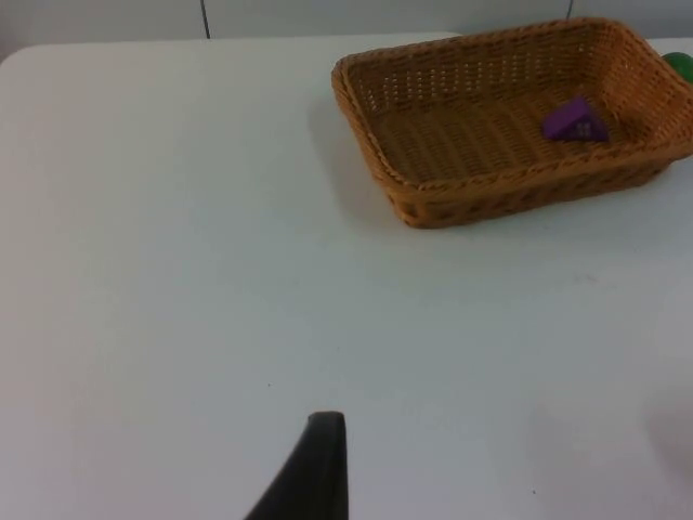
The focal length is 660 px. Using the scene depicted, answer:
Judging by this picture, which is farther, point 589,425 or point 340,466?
point 589,425

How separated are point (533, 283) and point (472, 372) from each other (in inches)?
3.96

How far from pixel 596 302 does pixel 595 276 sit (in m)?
0.027

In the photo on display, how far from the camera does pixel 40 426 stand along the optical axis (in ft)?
1.436

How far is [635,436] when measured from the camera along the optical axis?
1.437 feet

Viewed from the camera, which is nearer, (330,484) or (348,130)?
(330,484)

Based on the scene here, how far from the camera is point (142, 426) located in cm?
43.8

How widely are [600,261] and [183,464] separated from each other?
0.354 metres

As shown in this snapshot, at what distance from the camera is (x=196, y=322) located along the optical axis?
49.5 cm

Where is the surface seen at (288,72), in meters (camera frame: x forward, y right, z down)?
(0.721, -0.067, -0.216)

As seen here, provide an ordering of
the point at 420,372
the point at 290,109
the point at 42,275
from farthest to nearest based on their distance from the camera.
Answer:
the point at 290,109
the point at 42,275
the point at 420,372

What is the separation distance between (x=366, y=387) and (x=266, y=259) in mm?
143

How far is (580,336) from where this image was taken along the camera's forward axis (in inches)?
19.32

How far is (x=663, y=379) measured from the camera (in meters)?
0.467

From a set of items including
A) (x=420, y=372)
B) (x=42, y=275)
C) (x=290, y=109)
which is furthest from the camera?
(x=290, y=109)

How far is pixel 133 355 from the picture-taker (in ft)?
1.557

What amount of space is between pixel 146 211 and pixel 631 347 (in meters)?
0.403

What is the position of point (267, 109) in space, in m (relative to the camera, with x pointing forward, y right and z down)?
(0.675, -0.084, -0.164)

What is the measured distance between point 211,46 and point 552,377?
530mm

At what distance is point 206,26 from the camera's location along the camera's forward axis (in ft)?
2.490

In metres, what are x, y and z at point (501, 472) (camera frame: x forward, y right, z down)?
(0.420, 0.095, 0.126)

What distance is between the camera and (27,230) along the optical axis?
557 mm

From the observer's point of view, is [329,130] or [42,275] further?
[329,130]
